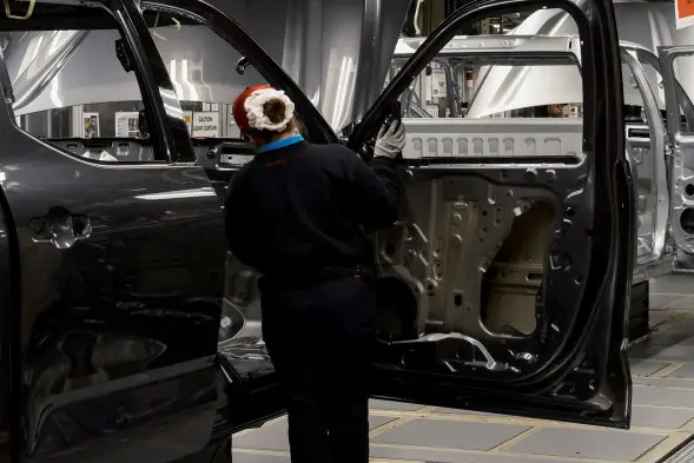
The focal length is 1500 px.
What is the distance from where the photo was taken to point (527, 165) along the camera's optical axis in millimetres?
5776

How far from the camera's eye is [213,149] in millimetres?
6247

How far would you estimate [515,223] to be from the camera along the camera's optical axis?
5.97 metres

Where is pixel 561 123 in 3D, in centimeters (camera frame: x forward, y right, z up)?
(994, 141, 72)

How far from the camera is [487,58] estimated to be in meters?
9.11

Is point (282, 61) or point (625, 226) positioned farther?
point (282, 61)

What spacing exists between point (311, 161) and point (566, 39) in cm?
401

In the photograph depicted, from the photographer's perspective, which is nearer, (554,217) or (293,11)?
(554,217)

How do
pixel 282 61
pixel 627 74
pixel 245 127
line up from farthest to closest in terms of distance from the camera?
pixel 627 74 → pixel 282 61 → pixel 245 127

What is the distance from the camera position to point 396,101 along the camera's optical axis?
5.75 metres

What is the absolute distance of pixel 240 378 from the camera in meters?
5.40

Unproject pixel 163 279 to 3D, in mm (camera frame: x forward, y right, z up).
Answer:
(4569, -563, -148)

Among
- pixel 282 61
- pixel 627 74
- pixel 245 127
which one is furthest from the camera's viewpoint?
pixel 627 74

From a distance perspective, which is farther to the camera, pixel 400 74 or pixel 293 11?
pixel 293 11

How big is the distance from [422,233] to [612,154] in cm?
94

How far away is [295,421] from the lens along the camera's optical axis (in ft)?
17.5

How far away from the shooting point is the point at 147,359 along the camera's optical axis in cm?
449

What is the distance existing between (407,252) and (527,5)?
3.68ft

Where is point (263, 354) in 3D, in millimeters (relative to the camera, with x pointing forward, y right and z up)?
(5911, -330, -481)

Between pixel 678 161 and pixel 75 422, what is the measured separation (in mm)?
7973

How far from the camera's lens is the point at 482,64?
974 cm

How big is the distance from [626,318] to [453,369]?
709 mm

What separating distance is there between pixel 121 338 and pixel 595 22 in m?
2.10
